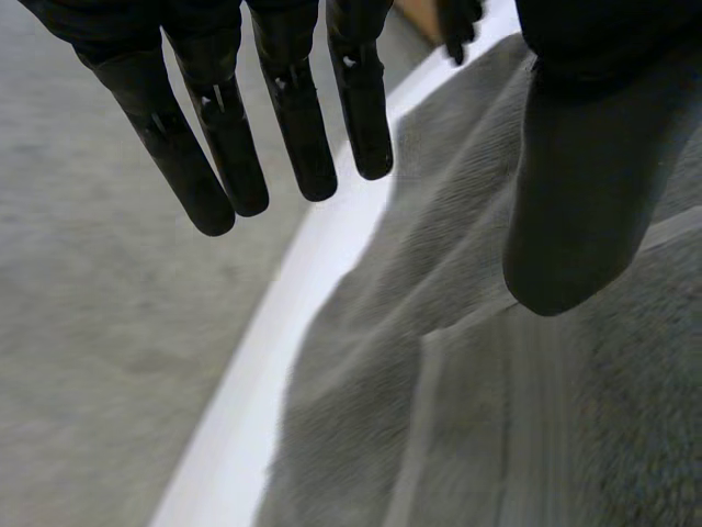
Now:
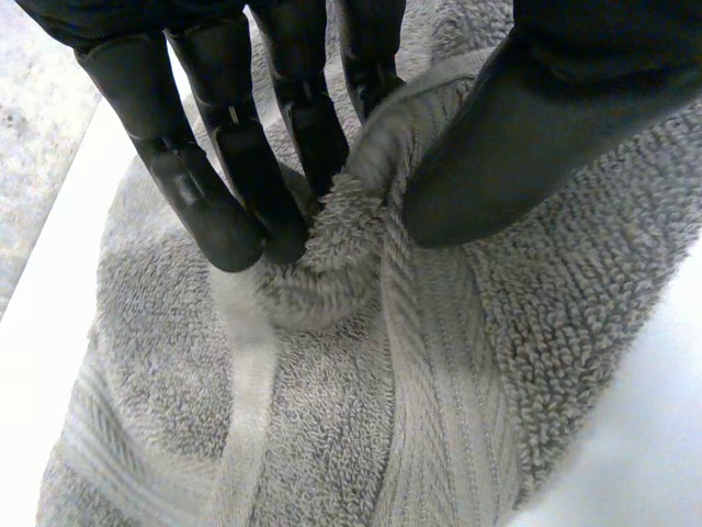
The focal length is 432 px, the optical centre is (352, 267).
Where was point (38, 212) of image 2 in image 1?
[234, 341]
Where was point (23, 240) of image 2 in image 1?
[220, 364]
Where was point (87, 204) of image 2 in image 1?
[269, 339]
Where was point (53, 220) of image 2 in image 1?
[243, 348]
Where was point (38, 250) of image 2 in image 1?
[230, 373]
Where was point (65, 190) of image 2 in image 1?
[254, 324]
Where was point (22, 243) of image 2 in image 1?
[219, 366]
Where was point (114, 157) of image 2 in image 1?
[293, 301]
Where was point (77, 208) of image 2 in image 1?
[261, 340]
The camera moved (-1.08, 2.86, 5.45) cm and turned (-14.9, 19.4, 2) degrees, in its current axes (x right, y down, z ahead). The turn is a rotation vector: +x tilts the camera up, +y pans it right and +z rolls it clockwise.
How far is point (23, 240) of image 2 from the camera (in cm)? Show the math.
Same point in image 1: (220, 364)
Lens distortion: small
Without the rotation = (220, 364) rotated by (14.9, -19.4, -2) degrees = (42, 264)
Disparity in y = 264 − 240 = 24 px
Pixels from centre = 264 − 267 = -3 px
Depth = (focal length × move down − pixels from centre × move ahead) ÷ disparity = (432 × 2.86 − (-3) × 5.45) ÷ 24 = (1235.52 − (-16.35)) ÷ 24 = 1251.87 ÷ 24 = 52.2 cm
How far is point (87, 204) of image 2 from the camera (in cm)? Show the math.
Same point in image 1: (269, 339)
Lens distortion: small
Without the rotation = (269, 339) rotated by (14.9, -19.4, -2) degrees = (102, 233)
Disparity in y = 233 − 204 = 29 px
Pixels from centre = 233 − 267 = -34 px
Depth = (focal length × move down − pixels from centre × move ahead) ÷ disparity = (432 × 2.86 − (-34) × 5.45) ÷ 29 = (1235.52 − (-185.3)) ÷ 29 = 1420.82 ÷ 29 = 49.0 cm
